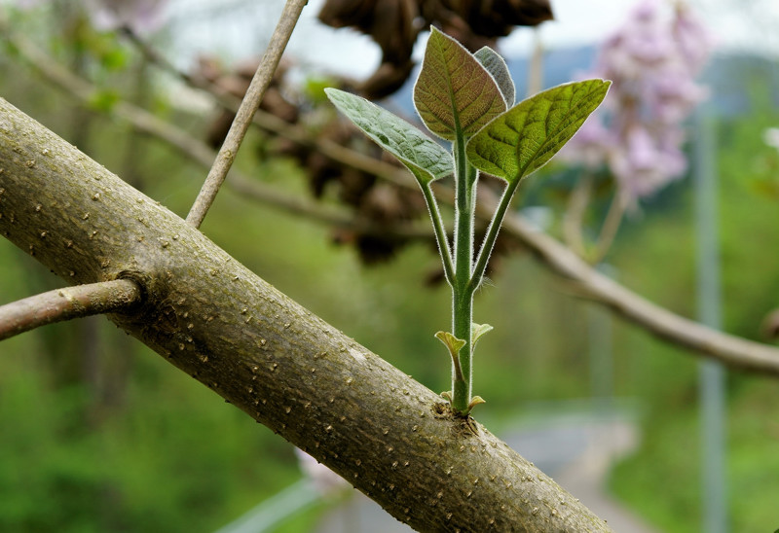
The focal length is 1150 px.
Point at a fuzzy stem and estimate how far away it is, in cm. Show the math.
Pixel: (463, 276)
Edges: (462, 414), (463, 136)
Size in the image = sqrt((463 - 462)**2 + (414 - 136)**2) = 278 px
Physical size ~ 7.6 cm
Depth = focal length * physical size / size in the image = 1150 * 7.6 / 278 = 31.4 cm
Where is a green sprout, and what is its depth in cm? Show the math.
Pixel: (477, 147)
Edges: (454, 409), (483, 48)
Size in the image = sqrt((483 - 454)**2 + (409 - 48)**2) = 362 px
Physical size ~ 9.9 cm
Depth = focal length * physical size / size in the image = 1150 * 9.9 / 362 = 31.5 cm
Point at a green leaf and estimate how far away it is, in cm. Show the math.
Pixel: (534, 130)
Edges: (473, 165), (610, 82)
Size in the image = sqrt((610 - 473)**2 + (165 - 82)**2) = 160 px
Physical size ~ 4.2 cm
Depth = focal length * physical size / size in the image = 1150 * 4.2 / 160 = 30.2 cm
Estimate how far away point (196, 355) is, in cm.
31.8
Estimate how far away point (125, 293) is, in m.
0.301
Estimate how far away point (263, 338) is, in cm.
31.7
